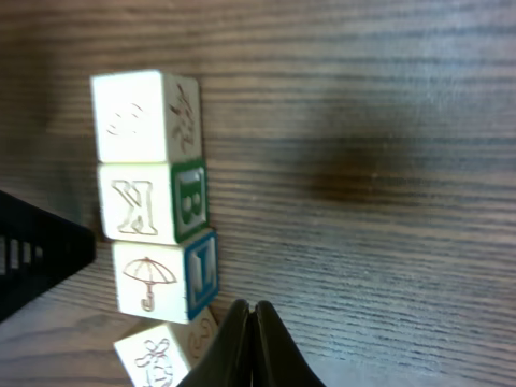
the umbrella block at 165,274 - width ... 3.9 centimetres
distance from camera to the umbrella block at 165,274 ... 12.7 centimetres
